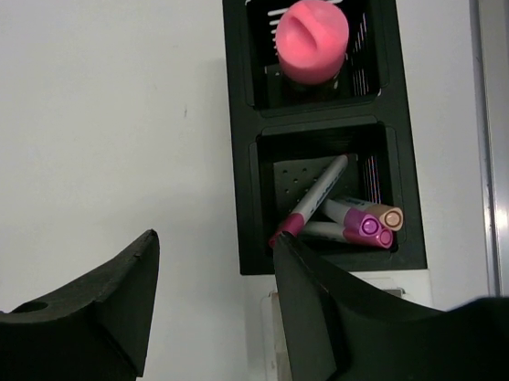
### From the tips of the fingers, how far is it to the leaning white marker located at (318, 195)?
My estimate: 13.1 cm.

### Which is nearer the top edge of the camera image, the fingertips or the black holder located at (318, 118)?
The black holder located at (318, 118) is nearer the top of the camera image than the fingertips.

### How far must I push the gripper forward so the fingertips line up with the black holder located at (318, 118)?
Around 9.2 cm to go.

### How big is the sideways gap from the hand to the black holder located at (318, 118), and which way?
About 6.1 cm right.

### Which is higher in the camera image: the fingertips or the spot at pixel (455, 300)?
In the camera image, the fingertips appear higher than the spot at pixel (455, 300).

